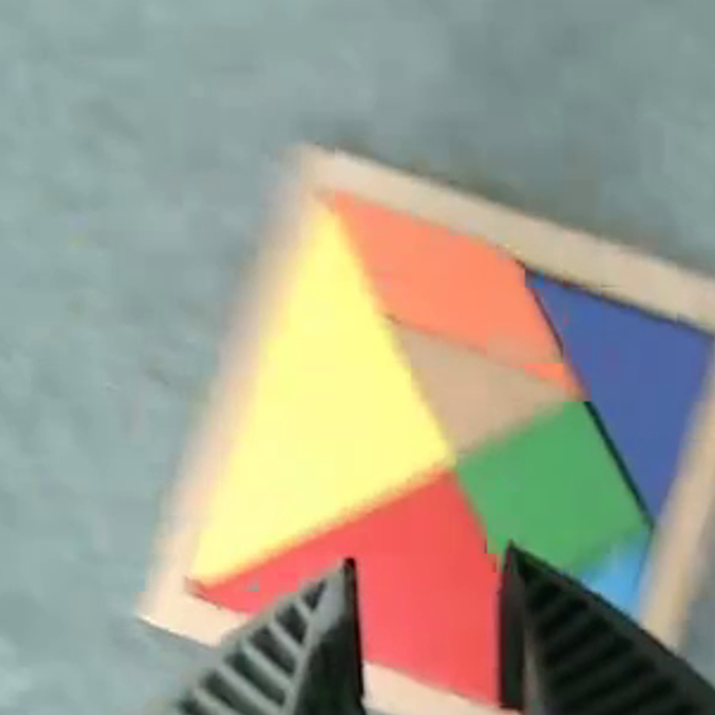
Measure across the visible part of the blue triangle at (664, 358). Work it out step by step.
Actual size: about 3.2 cm
Endpoints: (589, 398), (709, 335)
Apparent size = sqrt((709 - 589)^2 + (398 - 335)^2) = 136 px
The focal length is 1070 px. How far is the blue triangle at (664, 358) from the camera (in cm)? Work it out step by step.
Depth = focal length * actual size / apparent size = 1070 * 3.2 / 136 = 25.2 cm
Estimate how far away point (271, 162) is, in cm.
26.6
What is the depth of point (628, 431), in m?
0.252
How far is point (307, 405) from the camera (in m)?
0.254
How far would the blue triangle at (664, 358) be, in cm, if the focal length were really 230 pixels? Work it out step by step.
Depth = focal length * actual size / apparent size = 230 * 3.2 / 136 = 5.4 cm
